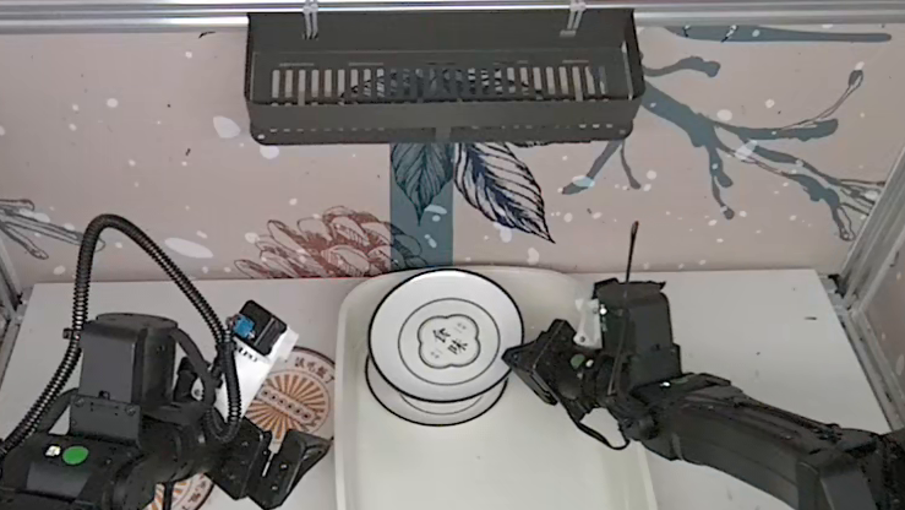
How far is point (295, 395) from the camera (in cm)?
111.2
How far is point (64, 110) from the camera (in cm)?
107.0
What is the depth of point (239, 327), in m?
0.673
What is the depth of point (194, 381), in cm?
72.5
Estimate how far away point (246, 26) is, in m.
0.915
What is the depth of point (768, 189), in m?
1.154
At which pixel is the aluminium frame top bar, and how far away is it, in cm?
(872, 3), 94.0 cm
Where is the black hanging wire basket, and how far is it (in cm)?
(309, 79), 95.6 cm
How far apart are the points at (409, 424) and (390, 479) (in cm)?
7.5
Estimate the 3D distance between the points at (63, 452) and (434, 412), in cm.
58.1
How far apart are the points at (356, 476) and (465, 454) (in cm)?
13.4
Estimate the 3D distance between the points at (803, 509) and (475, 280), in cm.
54.9
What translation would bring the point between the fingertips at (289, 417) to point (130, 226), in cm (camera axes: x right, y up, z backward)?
-10.0, 14.8, 14.9
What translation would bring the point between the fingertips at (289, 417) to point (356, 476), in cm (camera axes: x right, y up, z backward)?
5.3, -8.1, -22.5
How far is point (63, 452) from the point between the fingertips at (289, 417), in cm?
26.2
